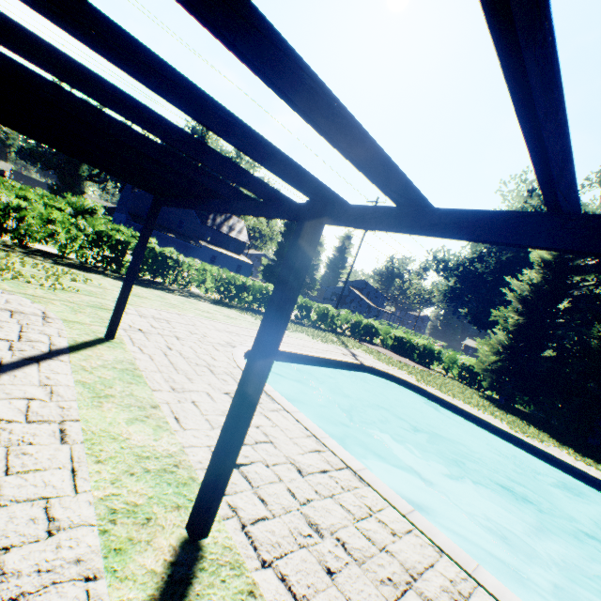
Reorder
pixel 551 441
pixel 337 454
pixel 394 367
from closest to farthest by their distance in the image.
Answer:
pixel 337 454 → pixel 551 441 → pixel 394 367

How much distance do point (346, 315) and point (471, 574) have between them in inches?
840

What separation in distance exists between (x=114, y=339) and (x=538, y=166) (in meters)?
7.01

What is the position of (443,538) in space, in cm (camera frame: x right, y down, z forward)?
(178, 295, 373)

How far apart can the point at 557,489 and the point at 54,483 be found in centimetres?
1393

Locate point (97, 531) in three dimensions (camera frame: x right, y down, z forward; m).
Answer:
(-1.58, 1.79, 2.33)

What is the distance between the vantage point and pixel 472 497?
1126 centimetres

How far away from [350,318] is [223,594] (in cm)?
2349

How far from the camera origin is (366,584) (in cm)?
275

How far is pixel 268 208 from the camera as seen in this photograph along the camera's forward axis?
303cm

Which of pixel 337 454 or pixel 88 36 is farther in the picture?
pixel 337 454

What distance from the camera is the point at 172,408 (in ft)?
14.5

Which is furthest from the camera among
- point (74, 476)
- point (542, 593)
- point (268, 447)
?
point (542, 593)

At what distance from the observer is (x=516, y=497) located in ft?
35.3

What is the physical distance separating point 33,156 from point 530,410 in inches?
4054

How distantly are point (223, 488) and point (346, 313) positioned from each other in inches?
891

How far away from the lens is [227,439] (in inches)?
99.0

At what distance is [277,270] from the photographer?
163ft

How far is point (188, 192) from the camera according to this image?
4.84m

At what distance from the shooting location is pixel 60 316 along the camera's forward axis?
6324 millimetres

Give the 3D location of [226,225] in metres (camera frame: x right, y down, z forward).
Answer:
(-13.77, -13.94, 56.12)

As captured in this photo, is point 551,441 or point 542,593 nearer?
point 542,593
